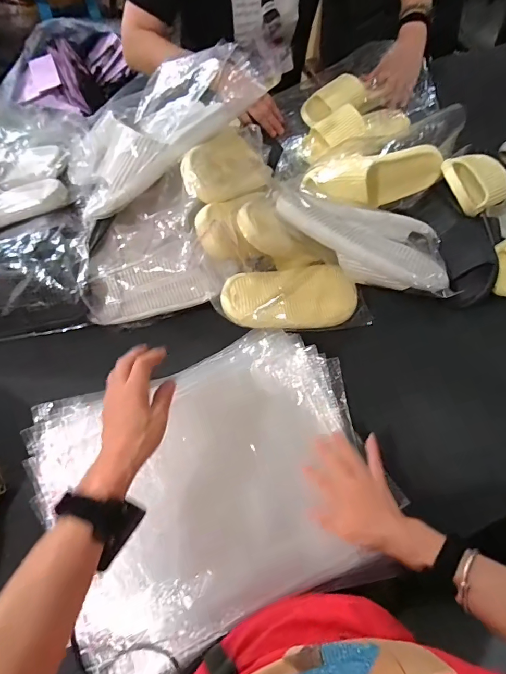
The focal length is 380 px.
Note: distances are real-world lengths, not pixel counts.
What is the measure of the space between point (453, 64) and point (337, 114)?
1241 millimetres

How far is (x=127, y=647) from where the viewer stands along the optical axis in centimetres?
41.1

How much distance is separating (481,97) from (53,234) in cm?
185.0

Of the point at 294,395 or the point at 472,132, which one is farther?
the point at 472,132

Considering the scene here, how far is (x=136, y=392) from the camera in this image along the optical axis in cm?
37.5

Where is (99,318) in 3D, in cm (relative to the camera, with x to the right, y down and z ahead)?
(-24.7, -2.9, 61.8)

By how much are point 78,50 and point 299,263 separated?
208.4cm

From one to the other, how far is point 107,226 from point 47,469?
0.39 m

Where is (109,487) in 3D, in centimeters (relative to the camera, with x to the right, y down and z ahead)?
(-12.6, 13.3, 32.9)

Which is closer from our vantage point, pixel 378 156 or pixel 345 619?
pixel 345 619

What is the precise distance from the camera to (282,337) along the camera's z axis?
575 millimetres

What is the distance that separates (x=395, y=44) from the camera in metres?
0.92

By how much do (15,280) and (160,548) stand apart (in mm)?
434

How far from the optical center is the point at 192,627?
0.43 m

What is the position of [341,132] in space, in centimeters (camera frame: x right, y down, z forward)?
(18.3, -42.4, 82.8)

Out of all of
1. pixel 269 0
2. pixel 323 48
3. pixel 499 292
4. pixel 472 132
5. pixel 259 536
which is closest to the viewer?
pixel 259 536

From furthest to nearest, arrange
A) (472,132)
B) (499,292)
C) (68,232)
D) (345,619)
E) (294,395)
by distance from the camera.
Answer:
(472,132) → (499,292) → (68,232) → (294,395) → (345,619)

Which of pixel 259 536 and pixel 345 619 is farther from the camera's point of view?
pixel 259 536

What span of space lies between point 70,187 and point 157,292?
0.22 metres

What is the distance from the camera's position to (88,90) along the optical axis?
185.4cm

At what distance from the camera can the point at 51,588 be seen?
0.868ft

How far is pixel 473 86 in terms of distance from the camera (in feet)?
5.47

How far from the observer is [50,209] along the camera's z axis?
2.038 ft
